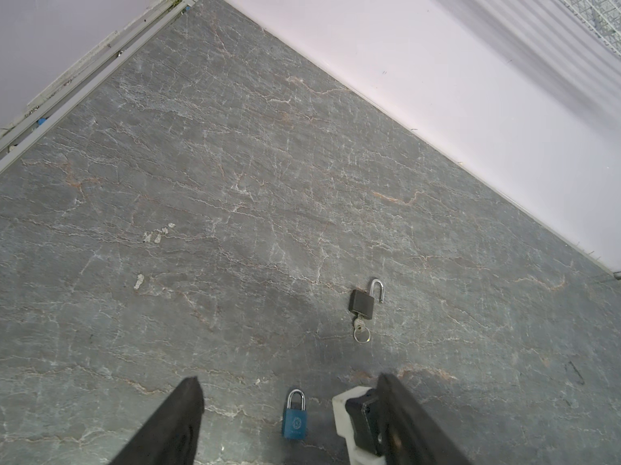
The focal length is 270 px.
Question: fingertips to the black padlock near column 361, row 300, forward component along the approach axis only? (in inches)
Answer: About 9.1 inches

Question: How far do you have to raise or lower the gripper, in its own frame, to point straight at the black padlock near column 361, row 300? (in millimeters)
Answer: 146 millimeters down

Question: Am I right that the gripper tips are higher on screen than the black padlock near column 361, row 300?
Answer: No

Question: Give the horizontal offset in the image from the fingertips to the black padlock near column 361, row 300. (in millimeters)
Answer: 108 millimeters right

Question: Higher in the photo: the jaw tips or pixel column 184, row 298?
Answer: Pixel column 184, row 298

